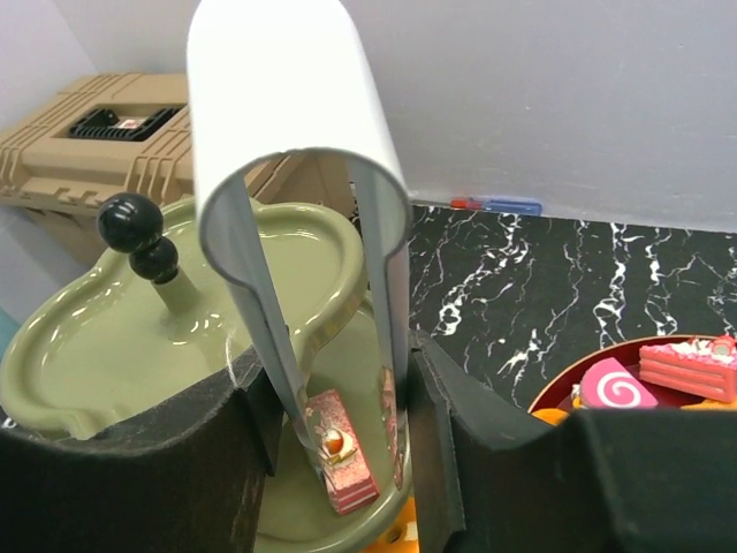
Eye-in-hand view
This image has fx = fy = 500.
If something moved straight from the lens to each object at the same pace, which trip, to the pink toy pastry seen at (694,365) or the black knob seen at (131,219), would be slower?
the pink toy pastry
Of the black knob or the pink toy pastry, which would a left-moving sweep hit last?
the black knob
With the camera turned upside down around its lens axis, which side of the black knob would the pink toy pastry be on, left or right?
left
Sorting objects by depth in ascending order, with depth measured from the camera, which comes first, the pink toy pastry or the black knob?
the black knob
